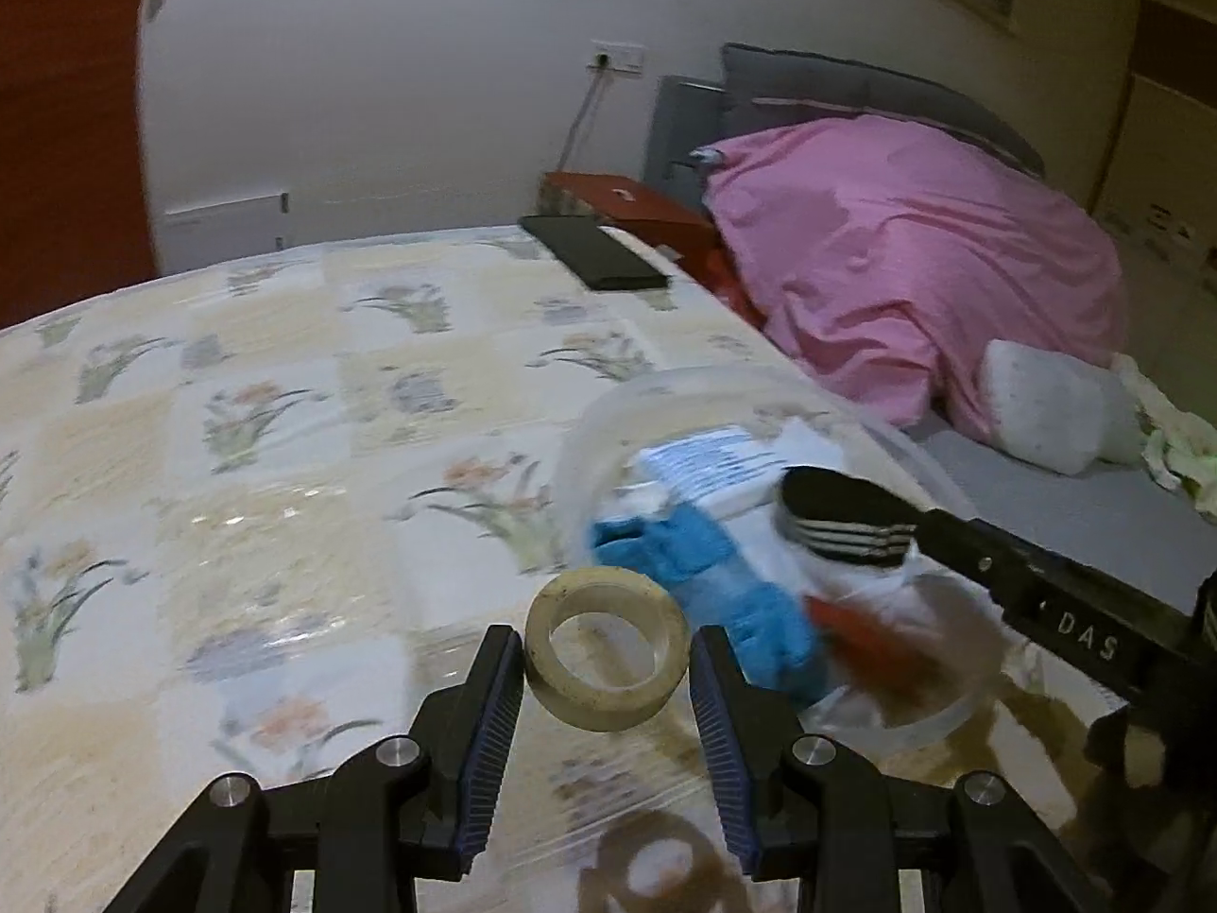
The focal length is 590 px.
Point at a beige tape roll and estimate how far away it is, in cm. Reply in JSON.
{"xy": [589, 591], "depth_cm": 13.4}
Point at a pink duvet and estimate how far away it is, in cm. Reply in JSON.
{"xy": [888, 245], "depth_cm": 94.2}
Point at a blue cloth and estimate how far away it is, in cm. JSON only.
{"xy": [683, 552], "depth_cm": 21.3}
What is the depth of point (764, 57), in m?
1.298
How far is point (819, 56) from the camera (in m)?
1.361
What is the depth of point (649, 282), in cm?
47.0
